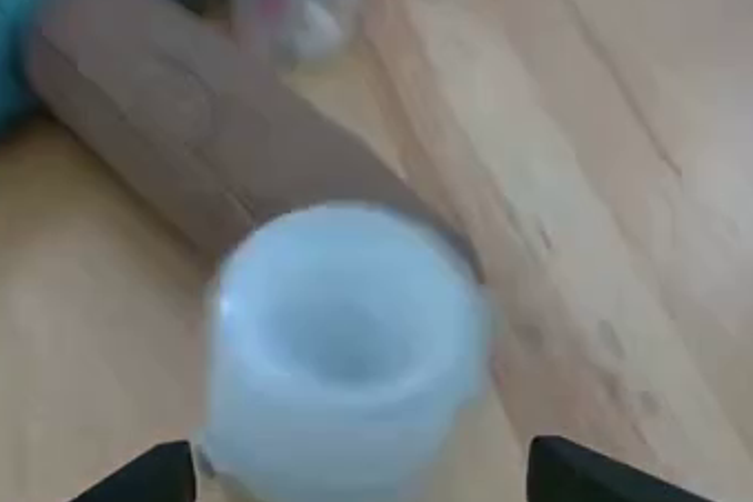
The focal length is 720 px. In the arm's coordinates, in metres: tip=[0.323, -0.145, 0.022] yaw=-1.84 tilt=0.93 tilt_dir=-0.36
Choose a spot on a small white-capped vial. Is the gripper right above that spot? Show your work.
Small white-capped vial: at (338, 374)
Where the gripper would land: (363, 461)
Offset right in the image ≈ -0.008 m
Offset up in the image ≈ -0.001 m
Image right, in the arm's axes = (cos(yaw), sin(yaw)) = (cos(-1.84), sin(-1.84)) = (-0.266, -0.964)
Image up, in the arm's axes = (-sin(yaw), cos(yaw)) = (0.964, -0.266)
Move = offset right · image right + offset up · image up = -0.008 · (-0.266, -0.964) + (-0.001) · (0.964, -0.266) = (0.001, 0.008) m
Goal = tip + move = (0.323, -0.145) + (0.001, 0.008) = (0.324, -0.137) m
Length of the move = √(0.001² + 0.008²) = 0.008 m
Lined up (within 0.02 m)? 0.008 < 0.02, so yes
